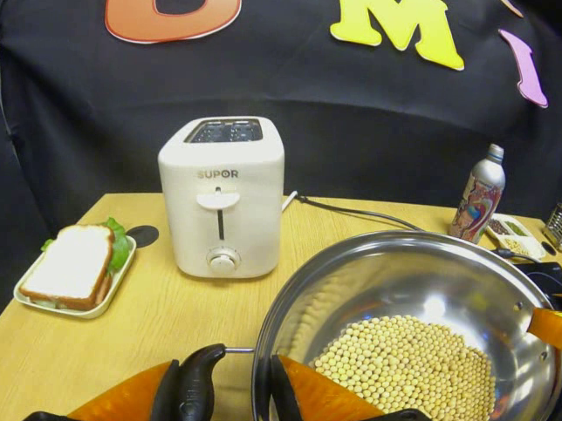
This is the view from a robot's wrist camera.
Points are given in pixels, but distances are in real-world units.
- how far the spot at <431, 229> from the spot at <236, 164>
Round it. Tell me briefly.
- Somewhere around 36 centimetres.
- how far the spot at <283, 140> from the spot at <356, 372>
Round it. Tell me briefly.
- Somewhere around 47 centimetres.
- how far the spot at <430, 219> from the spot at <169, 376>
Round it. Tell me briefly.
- Somewhere around 49 centimetres.
